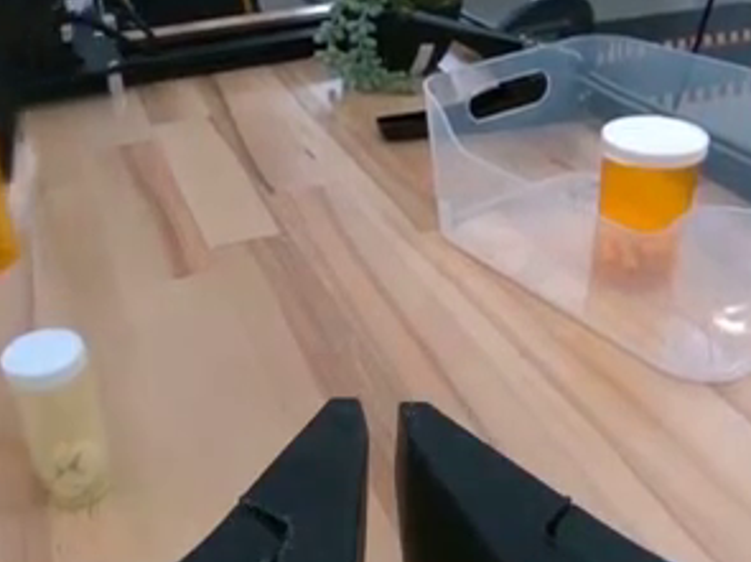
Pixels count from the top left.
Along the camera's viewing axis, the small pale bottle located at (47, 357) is 274 millimeters out.
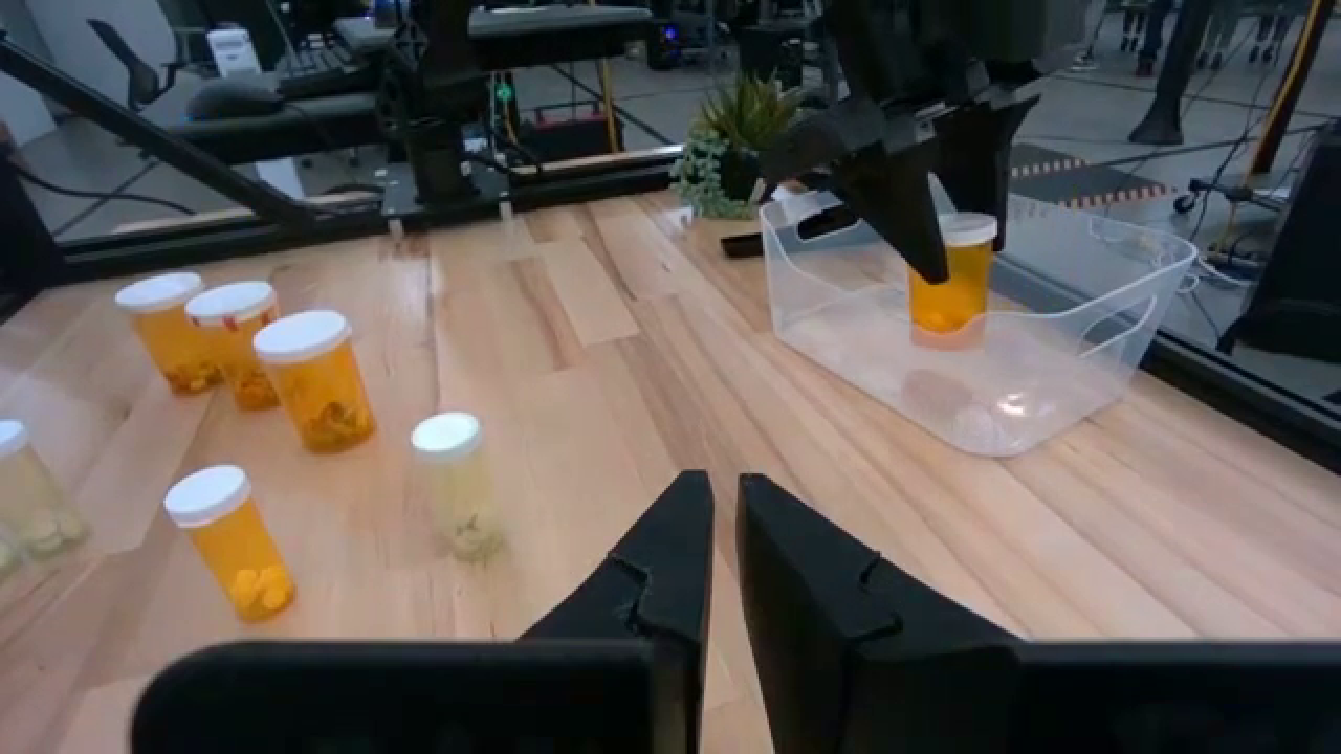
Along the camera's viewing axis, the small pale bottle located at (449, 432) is 276 millimeters out.
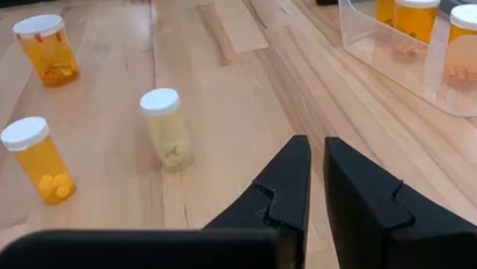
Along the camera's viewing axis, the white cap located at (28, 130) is 246 millimeters out.
